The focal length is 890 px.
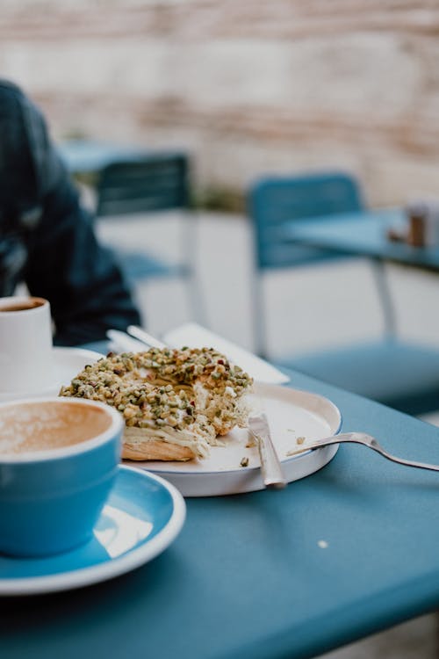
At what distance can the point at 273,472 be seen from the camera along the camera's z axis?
29.0 inches

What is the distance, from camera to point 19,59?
8867 mm

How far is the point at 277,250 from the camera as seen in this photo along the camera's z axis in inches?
106

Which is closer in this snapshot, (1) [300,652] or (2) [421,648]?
(1) [300,652]

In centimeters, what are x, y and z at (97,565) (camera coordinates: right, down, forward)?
(-8, 16, 60)

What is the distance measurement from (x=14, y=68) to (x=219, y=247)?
3.92 meters

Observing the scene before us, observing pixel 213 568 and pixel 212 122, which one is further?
pixel 212 122

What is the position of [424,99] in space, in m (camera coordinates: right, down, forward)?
(1.24, -1.38, 5.39)

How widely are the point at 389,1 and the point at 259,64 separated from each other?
1.60 m

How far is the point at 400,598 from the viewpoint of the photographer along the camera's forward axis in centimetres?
61

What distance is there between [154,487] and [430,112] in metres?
5.02

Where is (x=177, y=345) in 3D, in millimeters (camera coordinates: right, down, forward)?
(-52, 20, 1106)

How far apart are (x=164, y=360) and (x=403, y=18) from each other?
5.09 metres

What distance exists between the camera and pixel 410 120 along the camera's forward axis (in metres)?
5.50

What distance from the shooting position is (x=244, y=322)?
174 inches

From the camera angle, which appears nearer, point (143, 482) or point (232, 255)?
point (143, 482)

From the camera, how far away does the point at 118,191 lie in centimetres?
356

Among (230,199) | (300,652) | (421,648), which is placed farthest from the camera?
(230,199)

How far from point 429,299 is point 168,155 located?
1.72 m

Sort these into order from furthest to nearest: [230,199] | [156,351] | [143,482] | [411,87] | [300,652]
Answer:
[230,199]
[411,87]
[156,351]
[143,482]
[300,652]

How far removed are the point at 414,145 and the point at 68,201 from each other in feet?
14.0

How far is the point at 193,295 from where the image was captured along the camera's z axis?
4.16 m

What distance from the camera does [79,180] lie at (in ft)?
24.2
